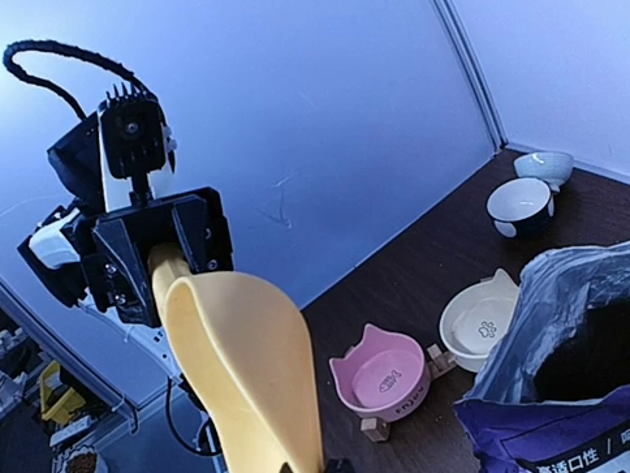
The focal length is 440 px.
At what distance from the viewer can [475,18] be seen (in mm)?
766

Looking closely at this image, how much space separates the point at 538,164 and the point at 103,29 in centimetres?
75.8

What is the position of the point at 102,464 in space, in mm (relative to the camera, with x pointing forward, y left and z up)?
(717, 417, -446)

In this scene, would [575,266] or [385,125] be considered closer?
[575,266]

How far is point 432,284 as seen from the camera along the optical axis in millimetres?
716

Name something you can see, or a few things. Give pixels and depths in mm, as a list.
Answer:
- pet food [598,353]: 258 mm

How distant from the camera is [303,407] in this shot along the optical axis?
99 mm

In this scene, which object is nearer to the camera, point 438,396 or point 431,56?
point 438,396

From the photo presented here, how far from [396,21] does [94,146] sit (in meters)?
0.685

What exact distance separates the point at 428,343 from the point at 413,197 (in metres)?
0.388

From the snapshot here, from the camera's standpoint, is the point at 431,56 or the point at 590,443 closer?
the point at 590,443

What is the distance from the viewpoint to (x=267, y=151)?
78.4 cm

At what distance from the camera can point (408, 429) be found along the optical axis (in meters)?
0.530

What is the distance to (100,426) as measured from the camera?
2.812 feet

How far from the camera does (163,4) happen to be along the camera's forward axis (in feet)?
2.075

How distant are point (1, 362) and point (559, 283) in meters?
1.546

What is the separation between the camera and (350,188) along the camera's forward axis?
869mm

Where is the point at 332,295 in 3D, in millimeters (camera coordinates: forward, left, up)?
(833, -33, -111)
